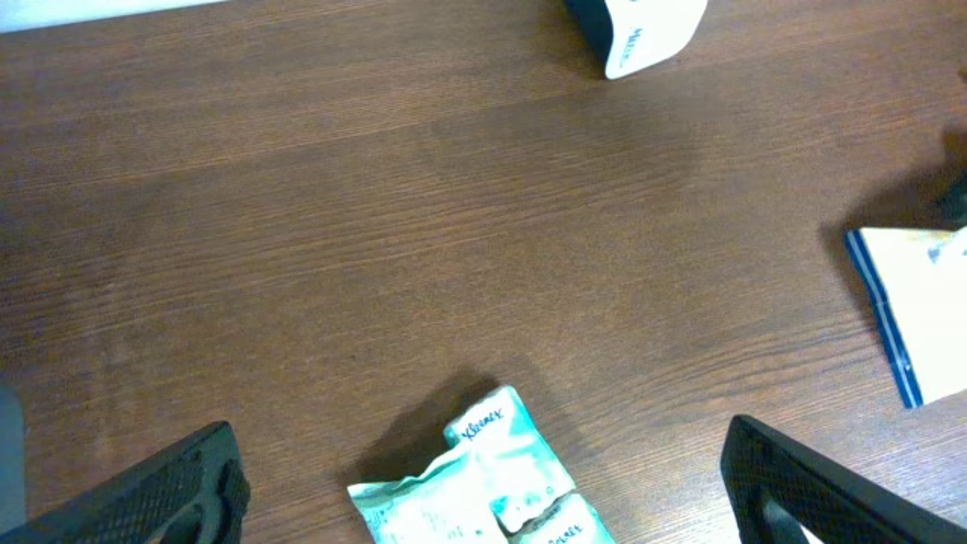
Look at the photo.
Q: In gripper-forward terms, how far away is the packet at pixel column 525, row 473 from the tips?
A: about 14.6 centimetres
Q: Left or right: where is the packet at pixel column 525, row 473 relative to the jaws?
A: right
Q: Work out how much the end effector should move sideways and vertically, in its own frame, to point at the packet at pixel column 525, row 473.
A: right: 2.5 centimetres; down: 17.1 centimetres
